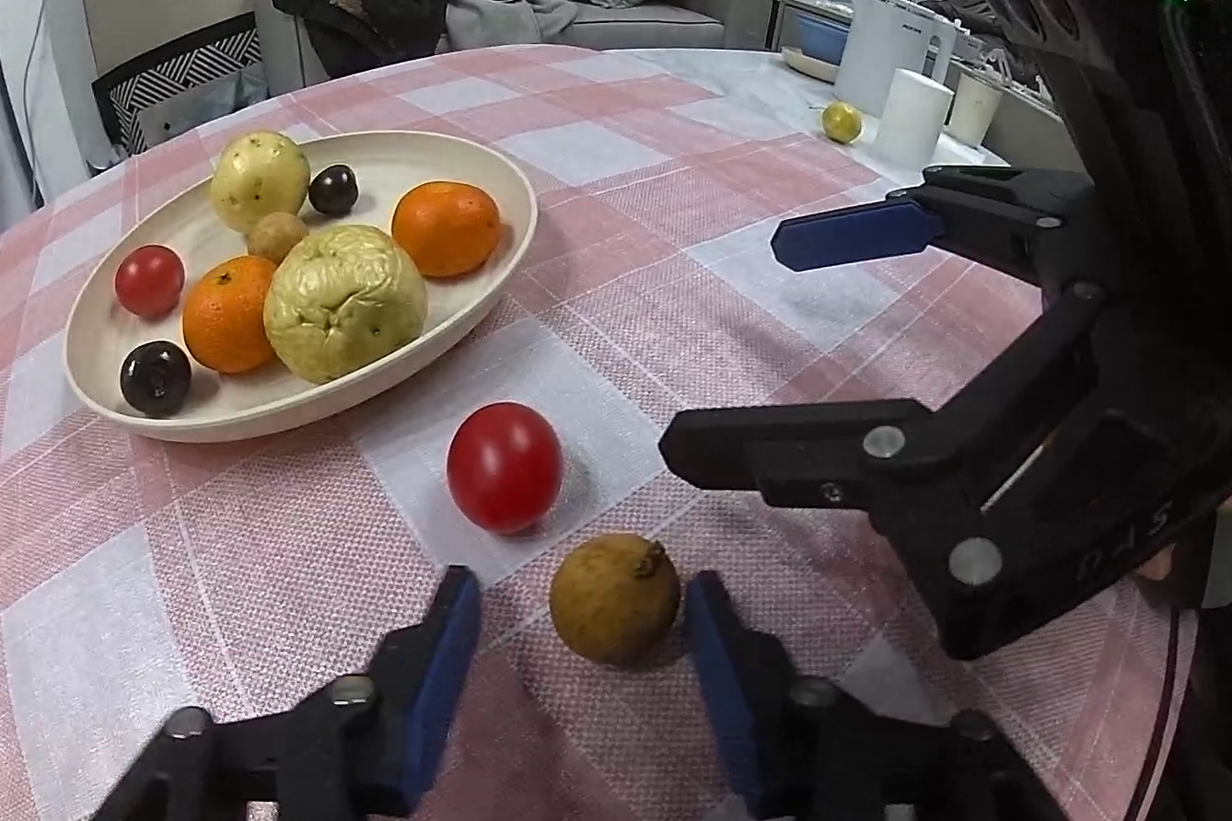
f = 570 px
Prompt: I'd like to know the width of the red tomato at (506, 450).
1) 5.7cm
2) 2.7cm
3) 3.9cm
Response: 2) 2.7cm

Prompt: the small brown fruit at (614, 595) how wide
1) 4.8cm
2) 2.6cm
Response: 2) 2.6cm

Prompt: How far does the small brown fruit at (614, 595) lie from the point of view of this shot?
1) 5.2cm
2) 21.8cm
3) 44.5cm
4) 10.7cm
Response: 4) 10.7cm

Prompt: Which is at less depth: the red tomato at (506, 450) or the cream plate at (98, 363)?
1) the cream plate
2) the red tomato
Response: 2) the red tomato

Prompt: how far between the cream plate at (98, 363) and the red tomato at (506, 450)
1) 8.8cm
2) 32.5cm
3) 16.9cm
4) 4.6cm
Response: 3) 16.9cm

